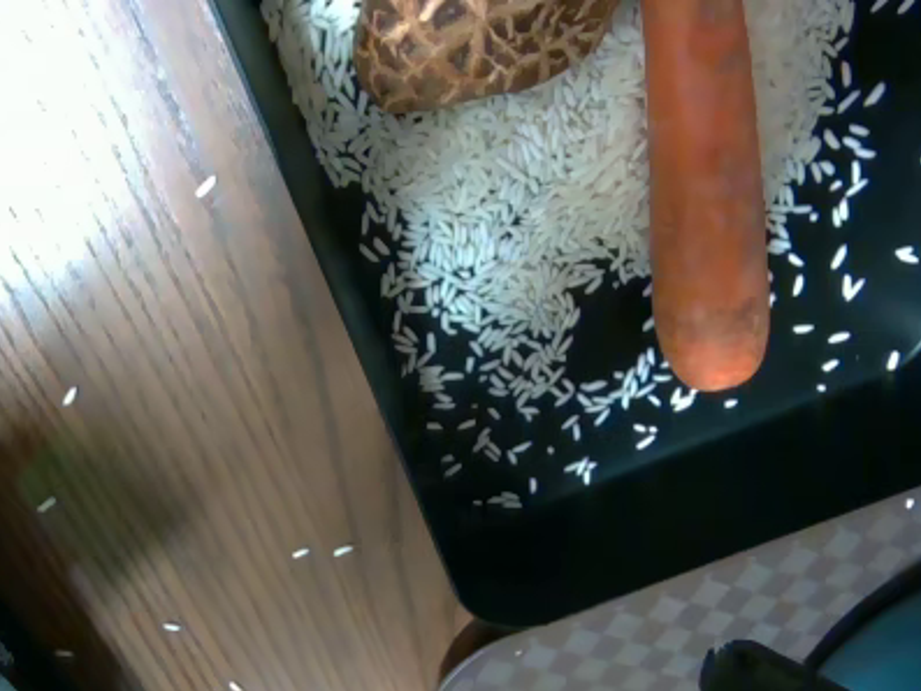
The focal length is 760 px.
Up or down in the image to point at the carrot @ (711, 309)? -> up
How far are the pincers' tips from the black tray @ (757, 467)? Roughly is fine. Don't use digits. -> two hundred millimetres
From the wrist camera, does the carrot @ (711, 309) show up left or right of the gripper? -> right
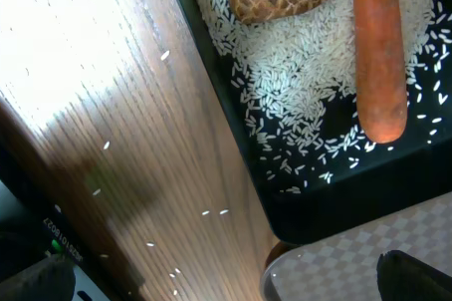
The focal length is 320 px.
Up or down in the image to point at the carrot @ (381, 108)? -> up
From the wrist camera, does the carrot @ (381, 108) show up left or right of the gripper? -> right
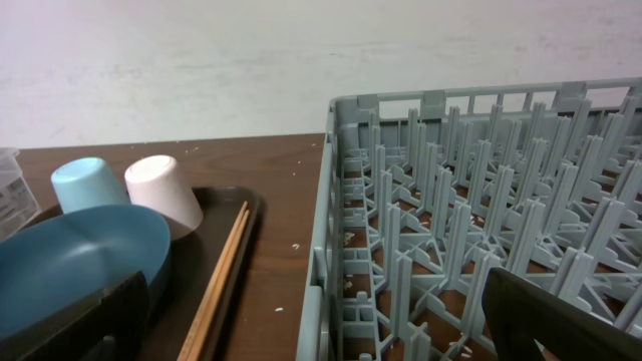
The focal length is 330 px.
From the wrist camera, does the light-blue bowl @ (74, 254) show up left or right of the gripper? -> left
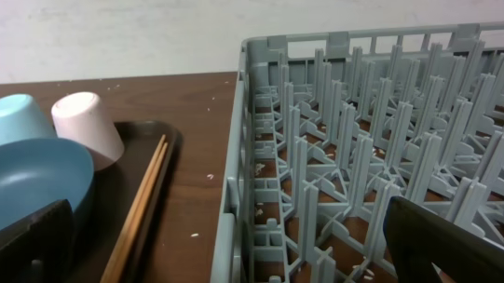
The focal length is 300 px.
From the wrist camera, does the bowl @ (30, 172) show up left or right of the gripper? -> left
